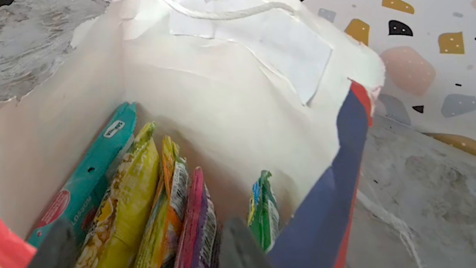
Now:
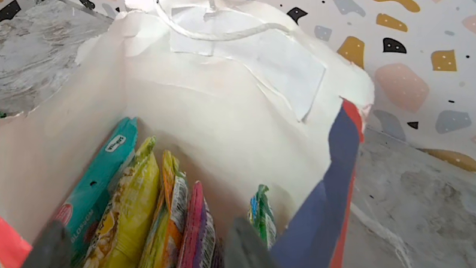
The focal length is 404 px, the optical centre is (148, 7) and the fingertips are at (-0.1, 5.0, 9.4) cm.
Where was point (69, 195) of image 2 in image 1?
[66, 182]
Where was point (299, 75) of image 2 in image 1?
[304, 56]
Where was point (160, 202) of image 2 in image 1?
[159, 188]
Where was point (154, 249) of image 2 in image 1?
[153, 237]
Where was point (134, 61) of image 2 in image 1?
[132, 44]
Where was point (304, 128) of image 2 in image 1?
[309, 112]
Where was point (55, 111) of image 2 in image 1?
[50, 95]
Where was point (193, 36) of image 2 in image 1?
[194, 14]
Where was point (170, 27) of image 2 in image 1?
[169, 7]
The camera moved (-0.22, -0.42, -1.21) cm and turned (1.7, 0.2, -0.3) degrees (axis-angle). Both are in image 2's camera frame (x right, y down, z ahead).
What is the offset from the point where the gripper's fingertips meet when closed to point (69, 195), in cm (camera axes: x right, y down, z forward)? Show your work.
Match in image 1: (66, 182)
Lens distortion: small
Without the rotation = (66, 182) rotated by (-1.7, -0.2, 0.3) degrees = (62, 196)
Disparity in x = 62 − 69 = -7 px, too small to triangulate
Depth by eye ≈ 31.5 cm
Right of the camera ≈ -6.1 cm
Down from the camera ≈ 13.7 cm
Offset = (right, down, depth) − fingertips = (-6.1, 13.7, 31.5) − (-0.1, 5.0, 9.4) = (-6.0, 8.7, 22.1) cm
Between the fingers? no
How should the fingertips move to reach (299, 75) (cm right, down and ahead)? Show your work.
Match in image 1: (304, 56)
Lens distortion: small
Without the rotation = (304, 56) rotated by (-1.7, -0.2, 0.3) degrees = (303, 69)
Disparity in y = 69 − 75 = -6 px, too small to triangulate
Depth by eye ≈ 25.7 cm
Right of the camera ≈ 9.6 cm
Down from the camera ≈ 4.0 cm
Offset = (right, down, depth) − fingertips = (9.6, 4.0, 25.7) − (-0.1, 5.0, 9.4) = (9.7, -1.0, 16.3) cm
Between the fingers? no
